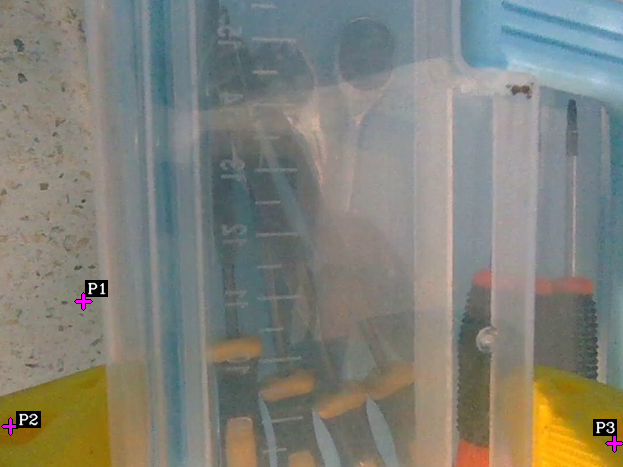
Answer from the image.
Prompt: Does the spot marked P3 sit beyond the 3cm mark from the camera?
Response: Yes.

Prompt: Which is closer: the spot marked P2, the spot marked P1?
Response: The spot marked P2.

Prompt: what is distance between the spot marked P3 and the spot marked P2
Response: Roughly 9.1cm.

